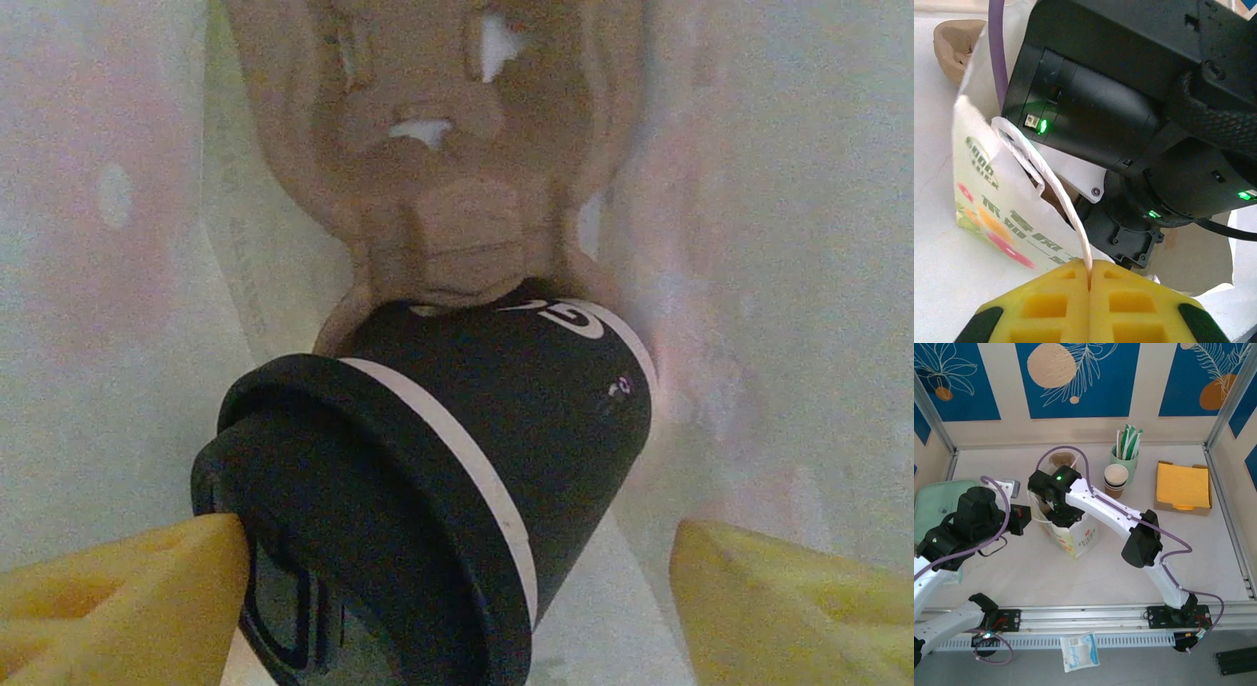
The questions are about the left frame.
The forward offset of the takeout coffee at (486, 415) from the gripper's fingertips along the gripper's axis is 1.8 cm.
